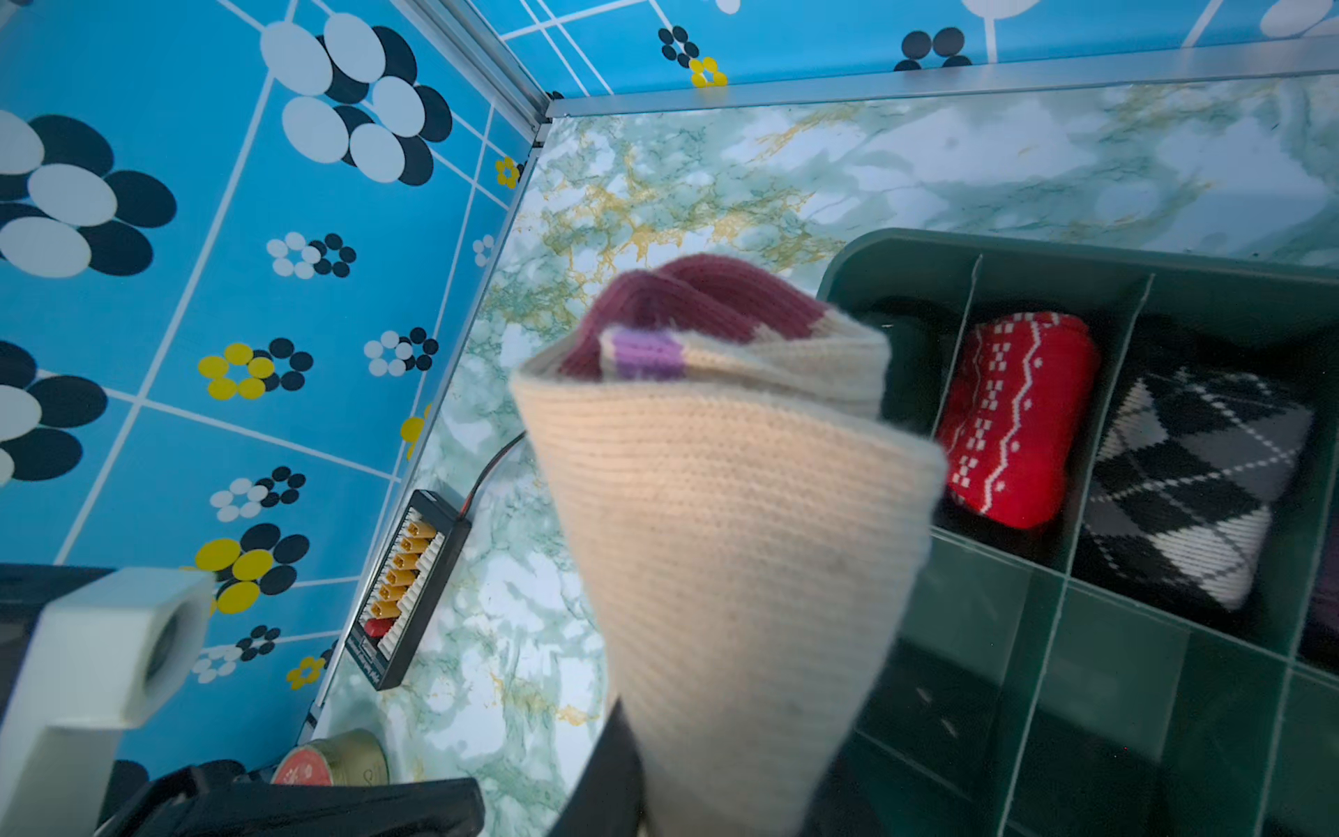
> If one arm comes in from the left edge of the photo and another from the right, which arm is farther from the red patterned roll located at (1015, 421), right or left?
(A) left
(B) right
A
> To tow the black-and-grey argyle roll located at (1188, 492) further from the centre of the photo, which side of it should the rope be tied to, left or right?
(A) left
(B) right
B
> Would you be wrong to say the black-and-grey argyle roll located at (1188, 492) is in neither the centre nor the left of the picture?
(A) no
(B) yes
A
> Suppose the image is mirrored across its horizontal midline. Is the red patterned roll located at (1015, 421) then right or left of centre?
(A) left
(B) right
B
